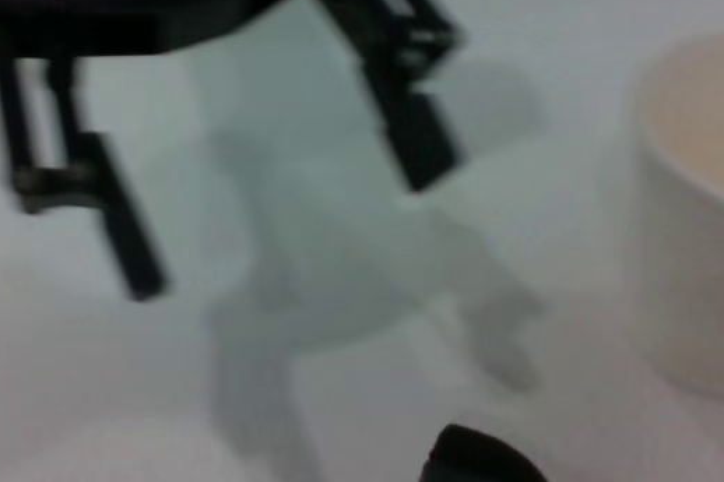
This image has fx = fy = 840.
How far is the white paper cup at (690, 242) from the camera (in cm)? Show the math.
Real span: about 9.9 cm
Edges: (690, 45), (690, 384)
Span in the image = 384 - 45 = 339 px
Distance from the camera = focal length * real span / span in the image = 840 * 9.9 / 339 = 24.5 cm
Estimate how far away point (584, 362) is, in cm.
25.9
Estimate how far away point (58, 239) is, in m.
0.305
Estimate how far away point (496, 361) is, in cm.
26.1
